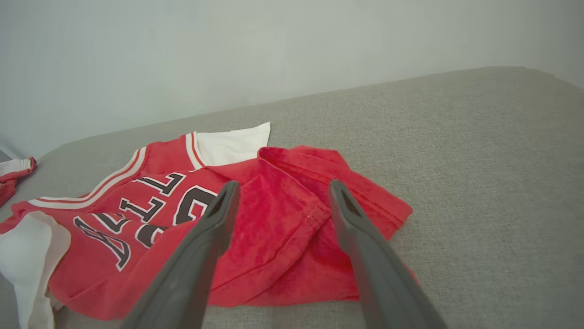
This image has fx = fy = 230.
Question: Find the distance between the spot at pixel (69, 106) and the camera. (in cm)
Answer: 61.4

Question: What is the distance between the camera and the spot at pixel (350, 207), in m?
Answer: 0.092

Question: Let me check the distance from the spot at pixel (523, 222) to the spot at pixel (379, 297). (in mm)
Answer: 175

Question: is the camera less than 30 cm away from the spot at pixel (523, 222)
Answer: Yes

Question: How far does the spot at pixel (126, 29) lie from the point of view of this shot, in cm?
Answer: 46.8

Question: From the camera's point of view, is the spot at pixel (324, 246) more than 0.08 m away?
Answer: Yes

